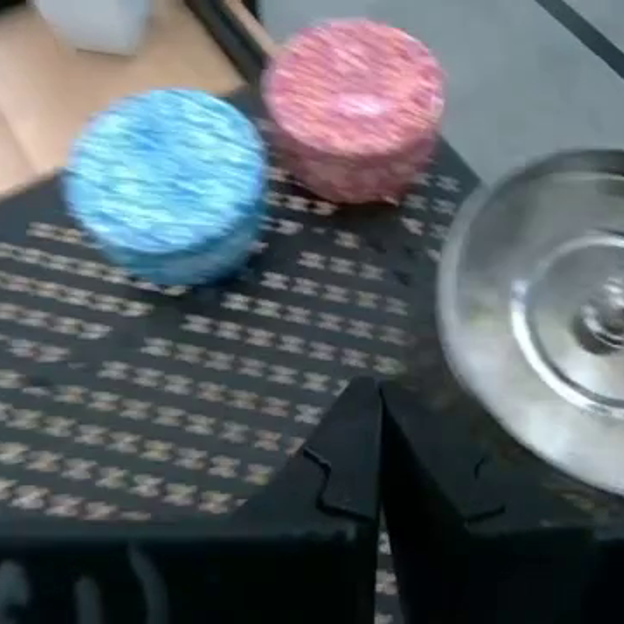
What width must the gripper clear to close on the light blue floral-patterned round holder seen at 163,181?
Somewhere near 6.2 centimeters.

Estimate how far from the lens the pink speckled round holder seen at 352,84 is.
The camera is 19.1 centimeters from the pink speckled round holder seen at 352,84.

